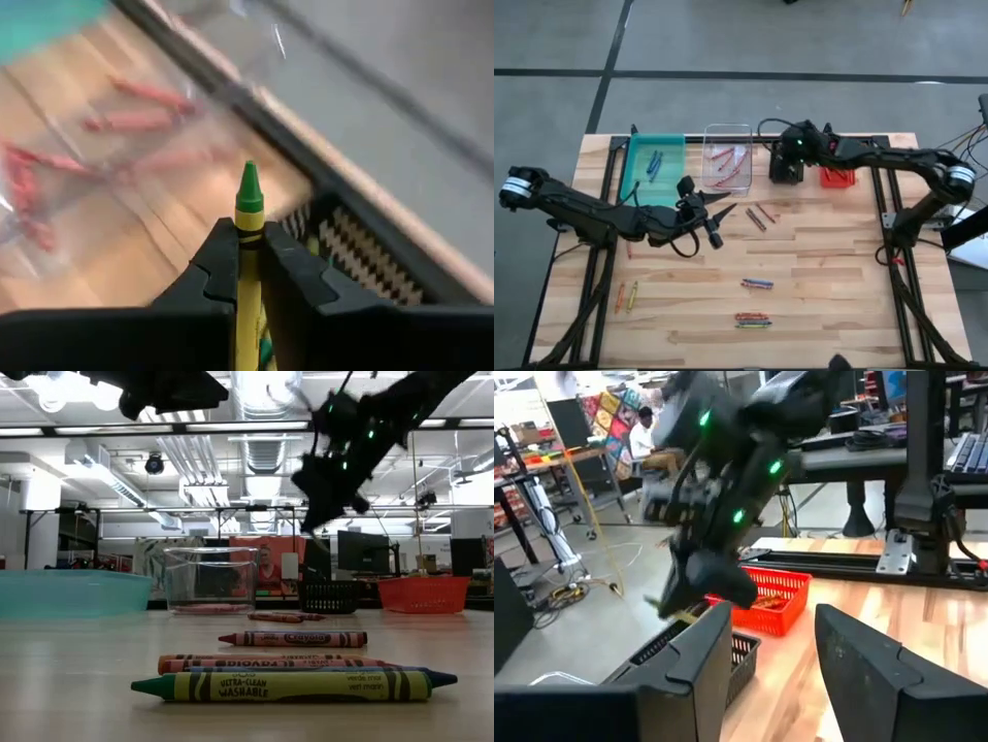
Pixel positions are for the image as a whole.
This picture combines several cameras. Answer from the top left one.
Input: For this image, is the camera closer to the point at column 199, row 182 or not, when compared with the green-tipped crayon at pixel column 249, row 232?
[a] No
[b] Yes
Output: a
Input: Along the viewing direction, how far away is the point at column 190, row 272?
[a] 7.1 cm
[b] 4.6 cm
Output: a
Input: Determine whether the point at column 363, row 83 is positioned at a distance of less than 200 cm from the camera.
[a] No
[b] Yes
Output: b
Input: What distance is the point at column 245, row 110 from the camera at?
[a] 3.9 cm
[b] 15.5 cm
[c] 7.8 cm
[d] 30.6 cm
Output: d
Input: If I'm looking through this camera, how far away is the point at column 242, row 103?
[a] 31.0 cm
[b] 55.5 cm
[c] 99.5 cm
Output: a
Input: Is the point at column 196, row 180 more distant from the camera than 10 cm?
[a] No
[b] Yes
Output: b
